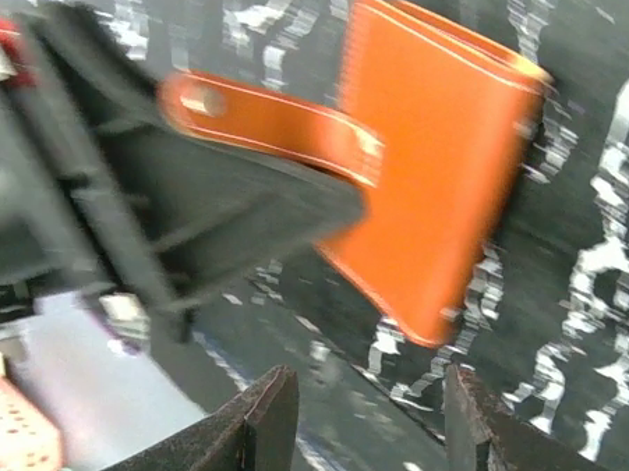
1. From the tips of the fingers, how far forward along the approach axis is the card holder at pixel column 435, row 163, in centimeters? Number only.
8.2
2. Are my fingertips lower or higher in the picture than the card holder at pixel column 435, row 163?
lower
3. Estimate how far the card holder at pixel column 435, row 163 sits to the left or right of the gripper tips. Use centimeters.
right: 2.1
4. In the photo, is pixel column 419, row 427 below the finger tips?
yes
